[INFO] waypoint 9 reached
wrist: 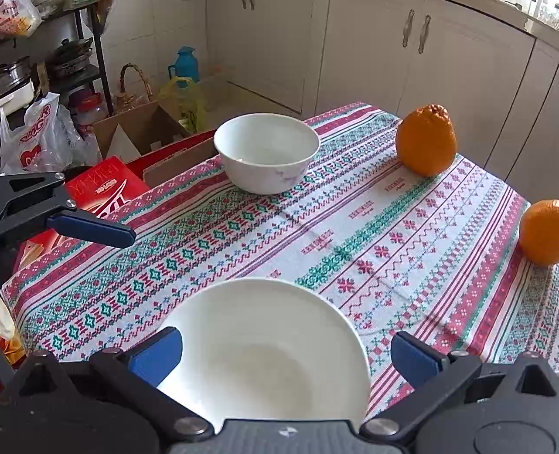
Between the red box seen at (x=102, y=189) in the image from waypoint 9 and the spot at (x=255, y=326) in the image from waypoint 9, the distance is 529 mm.
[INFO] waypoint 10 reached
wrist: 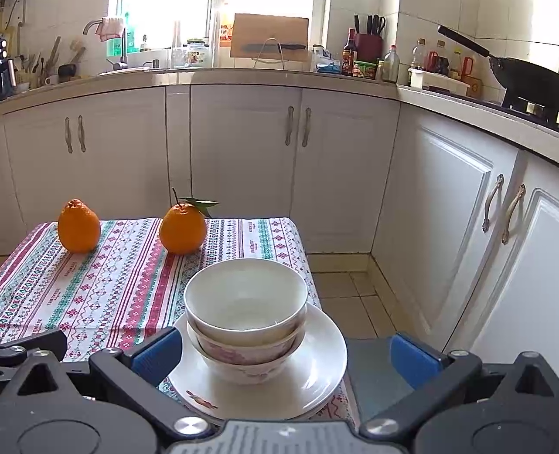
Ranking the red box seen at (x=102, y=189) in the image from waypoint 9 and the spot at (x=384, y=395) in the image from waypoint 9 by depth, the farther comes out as the red box seen at (x=102, y=189) in the image from waypoint 9.
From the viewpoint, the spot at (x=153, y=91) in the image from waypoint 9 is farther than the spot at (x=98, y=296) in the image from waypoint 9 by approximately 1097 mm.
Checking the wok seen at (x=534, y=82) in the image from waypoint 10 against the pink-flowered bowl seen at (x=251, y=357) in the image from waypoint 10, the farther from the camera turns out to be the wok.
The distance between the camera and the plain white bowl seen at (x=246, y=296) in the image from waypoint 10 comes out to 313 mm.
